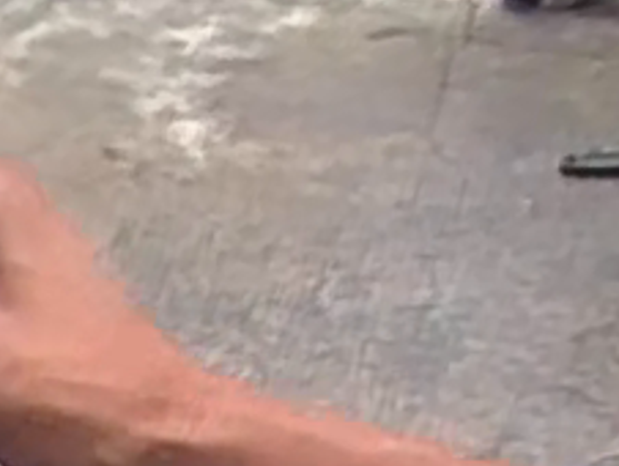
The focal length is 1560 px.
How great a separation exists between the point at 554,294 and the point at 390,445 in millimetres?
881

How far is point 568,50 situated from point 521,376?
0.438 metres

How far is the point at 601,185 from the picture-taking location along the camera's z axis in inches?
54.50

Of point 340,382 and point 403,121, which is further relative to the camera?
point 403,121

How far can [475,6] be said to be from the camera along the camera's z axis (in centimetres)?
162.3

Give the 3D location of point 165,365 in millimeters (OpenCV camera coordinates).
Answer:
(-38, 35, 415)

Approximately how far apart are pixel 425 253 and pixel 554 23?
0.345 meters

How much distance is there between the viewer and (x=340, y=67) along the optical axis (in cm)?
158.4

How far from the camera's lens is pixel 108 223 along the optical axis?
1.470 meters

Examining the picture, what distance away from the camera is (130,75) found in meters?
1.657

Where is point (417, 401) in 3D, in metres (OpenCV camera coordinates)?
(0.085, 0.133, 1.223)

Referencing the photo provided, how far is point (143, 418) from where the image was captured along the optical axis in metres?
0.406

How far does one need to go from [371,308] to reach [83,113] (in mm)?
456

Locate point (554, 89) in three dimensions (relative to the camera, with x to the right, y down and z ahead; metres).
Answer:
(0.239, -0.140, 1.523)

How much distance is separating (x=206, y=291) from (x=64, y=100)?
0.362 m

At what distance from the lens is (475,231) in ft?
4.485

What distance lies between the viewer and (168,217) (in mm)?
1461

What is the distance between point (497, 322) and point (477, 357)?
0.137 feet

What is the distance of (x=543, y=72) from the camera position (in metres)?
1.536
